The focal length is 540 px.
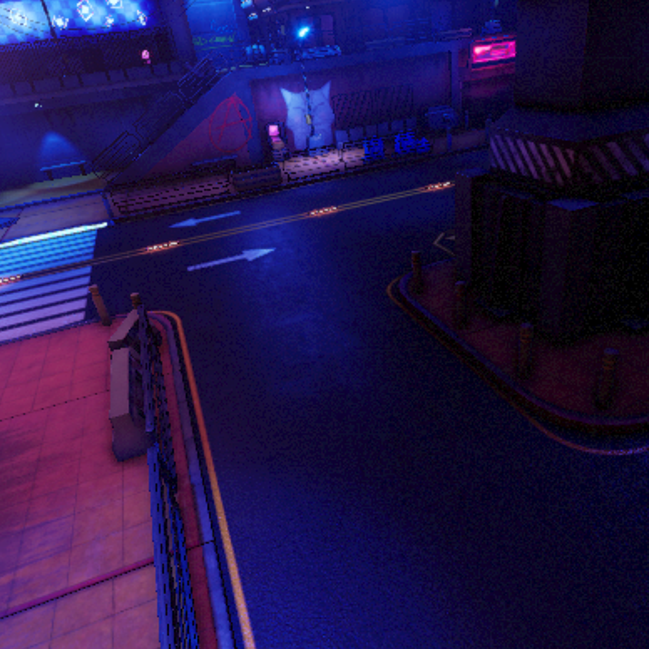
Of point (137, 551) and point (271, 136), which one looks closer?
point (137, 551)

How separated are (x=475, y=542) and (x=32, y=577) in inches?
234

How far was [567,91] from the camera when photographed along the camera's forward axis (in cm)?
978

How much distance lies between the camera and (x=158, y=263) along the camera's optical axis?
18750 mm

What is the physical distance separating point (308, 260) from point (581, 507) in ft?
38.5

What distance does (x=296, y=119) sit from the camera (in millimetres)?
31187

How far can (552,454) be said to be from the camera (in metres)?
7.97

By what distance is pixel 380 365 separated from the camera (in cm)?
1100

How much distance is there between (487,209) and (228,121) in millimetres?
21680

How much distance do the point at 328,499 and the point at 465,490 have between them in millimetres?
2047

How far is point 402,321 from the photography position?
12.5m

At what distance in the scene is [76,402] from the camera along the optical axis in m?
11.1

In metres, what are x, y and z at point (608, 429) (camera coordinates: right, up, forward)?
(4.53, -1.68, 8.11)

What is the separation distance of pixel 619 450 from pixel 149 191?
2586 cm

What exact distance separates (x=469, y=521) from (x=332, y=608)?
220cm

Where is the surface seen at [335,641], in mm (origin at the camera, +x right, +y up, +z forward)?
(134, -3657, 5911)

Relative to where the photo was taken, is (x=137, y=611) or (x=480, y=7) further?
(x=480, y=7)

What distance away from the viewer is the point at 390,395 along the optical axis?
10.0 meters

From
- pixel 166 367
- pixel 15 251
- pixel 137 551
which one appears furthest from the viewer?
pixel 15 251

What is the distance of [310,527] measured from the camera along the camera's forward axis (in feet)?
24.5

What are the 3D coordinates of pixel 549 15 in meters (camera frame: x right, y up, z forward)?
(4.10, 5.54, 9.82)

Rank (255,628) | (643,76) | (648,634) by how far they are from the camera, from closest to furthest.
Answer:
(648,634) → (255,628) → (643,76)

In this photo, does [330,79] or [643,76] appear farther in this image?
[330,79]
